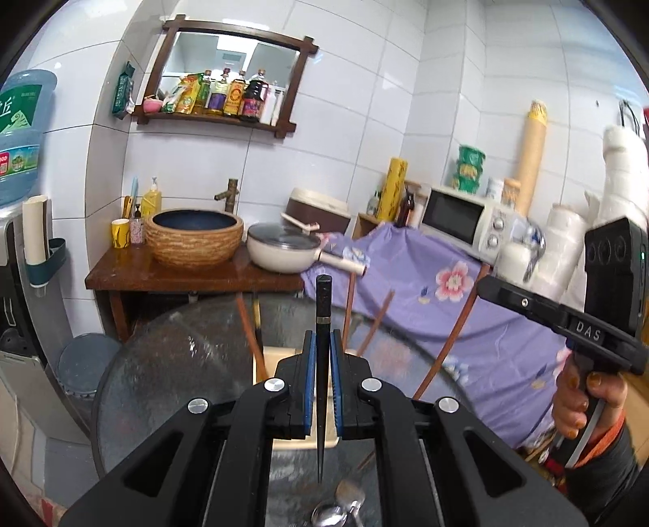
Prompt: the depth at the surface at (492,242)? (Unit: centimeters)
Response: 81.7

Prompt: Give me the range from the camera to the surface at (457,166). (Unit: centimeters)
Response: 100.8

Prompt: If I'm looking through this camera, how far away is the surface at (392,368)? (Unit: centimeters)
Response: 55.2

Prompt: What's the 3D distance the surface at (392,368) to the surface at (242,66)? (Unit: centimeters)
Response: 133.6

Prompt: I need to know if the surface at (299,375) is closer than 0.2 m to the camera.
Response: Yep.

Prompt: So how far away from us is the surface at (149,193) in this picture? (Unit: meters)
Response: 0.836

